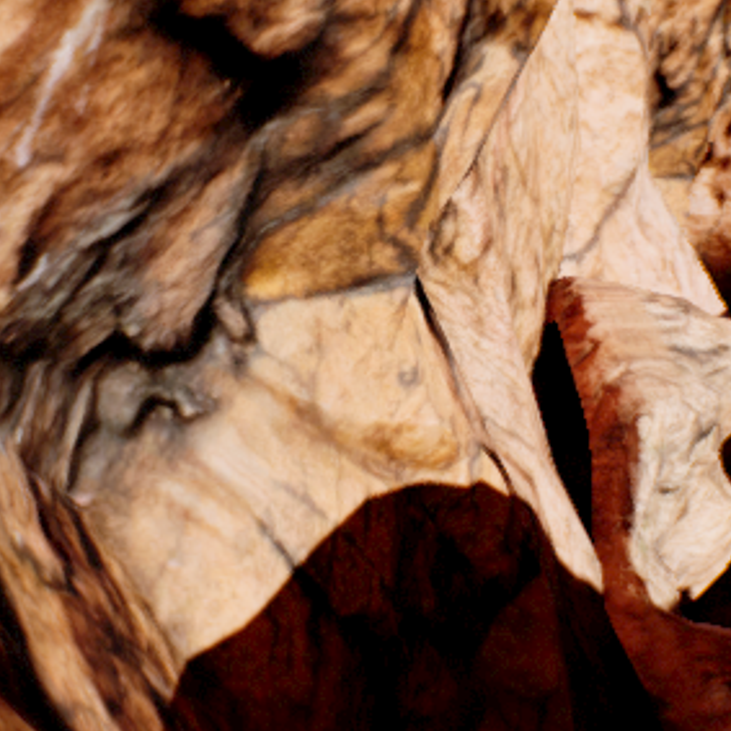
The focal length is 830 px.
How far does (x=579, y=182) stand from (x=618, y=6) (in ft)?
17.7

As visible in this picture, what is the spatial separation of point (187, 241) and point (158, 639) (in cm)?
395

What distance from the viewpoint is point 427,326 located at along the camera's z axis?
12076 mm

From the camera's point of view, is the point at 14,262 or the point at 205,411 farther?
the point at 205,411

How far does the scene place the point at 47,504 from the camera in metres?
7.98

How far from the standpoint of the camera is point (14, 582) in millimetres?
6555

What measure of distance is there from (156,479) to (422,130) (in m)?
4.98

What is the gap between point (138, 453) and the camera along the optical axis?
937 cm

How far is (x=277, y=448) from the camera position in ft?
34.5

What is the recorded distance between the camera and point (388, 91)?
28.1 ft

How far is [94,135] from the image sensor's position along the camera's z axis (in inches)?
245

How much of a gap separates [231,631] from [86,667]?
264 centimetres

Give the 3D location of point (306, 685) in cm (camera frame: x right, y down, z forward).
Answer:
(-62, 346, 955)

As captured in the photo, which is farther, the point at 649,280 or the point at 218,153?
the point at 649,280

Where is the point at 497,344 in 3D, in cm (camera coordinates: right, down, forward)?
(253, -46, 1562)

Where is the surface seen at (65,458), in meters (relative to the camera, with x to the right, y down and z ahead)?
(-2.95, 0.87, 8.54)

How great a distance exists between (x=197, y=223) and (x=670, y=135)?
2975cm

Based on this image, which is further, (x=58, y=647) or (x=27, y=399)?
(x=27, y=399)

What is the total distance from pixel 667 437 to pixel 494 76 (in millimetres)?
9887

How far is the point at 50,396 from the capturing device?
808 cm

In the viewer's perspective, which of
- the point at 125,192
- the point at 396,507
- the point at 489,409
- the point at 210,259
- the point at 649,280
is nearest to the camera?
the point at 125,192

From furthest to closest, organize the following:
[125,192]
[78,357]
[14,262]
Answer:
[78,357], [125,192], [14,262]

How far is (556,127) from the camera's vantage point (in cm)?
1988
